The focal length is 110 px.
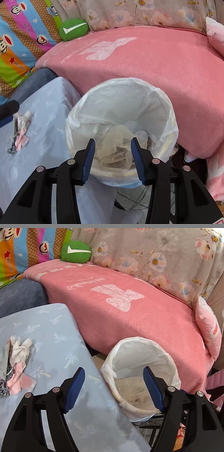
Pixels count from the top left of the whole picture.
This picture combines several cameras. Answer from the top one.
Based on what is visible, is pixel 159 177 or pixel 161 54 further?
pixel 161 54

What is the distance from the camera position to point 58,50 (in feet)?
2.50

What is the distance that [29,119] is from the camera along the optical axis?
0.33 m

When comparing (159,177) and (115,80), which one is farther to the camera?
(115,80)

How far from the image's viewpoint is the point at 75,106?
26.7 centimetres

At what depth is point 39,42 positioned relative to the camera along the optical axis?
746 mm

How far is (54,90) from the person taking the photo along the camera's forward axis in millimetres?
405

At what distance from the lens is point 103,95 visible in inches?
12.46

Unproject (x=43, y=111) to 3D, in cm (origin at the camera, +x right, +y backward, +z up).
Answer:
(-25.7, -33.8, 0.6)

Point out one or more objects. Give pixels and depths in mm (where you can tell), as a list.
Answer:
- white plastic bag (120, 106): 359 mm
- crumpled clear plastic sheet (115, 146)

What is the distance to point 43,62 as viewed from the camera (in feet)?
2.41

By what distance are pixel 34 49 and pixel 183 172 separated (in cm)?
130.8

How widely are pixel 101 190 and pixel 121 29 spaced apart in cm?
95.1

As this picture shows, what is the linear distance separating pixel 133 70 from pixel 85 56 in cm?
25.4

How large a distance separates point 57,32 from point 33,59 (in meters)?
0.42

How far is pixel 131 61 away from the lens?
0.30m

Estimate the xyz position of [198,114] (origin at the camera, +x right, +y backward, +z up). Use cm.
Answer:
(20.5, -19.2, -0.4)

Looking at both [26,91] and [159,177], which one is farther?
[26,91]
